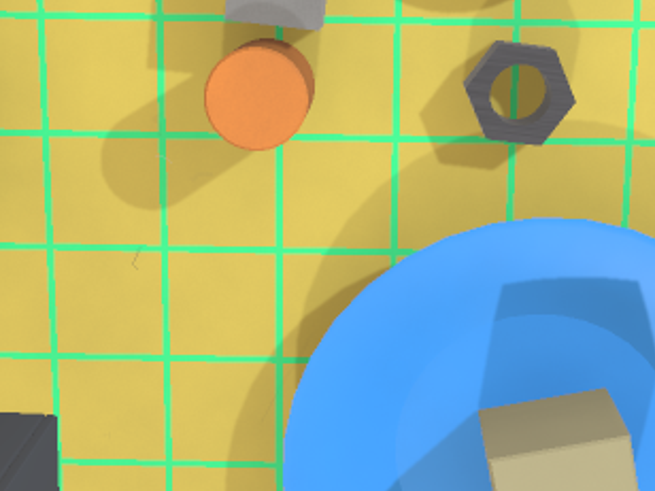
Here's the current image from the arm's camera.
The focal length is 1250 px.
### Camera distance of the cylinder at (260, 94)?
15.4 inches

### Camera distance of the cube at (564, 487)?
16.0 inches

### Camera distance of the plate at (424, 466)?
18.0 inches

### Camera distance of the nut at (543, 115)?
16.3 inches

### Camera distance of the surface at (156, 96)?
17.1 inches

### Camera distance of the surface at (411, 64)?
16.9 inches

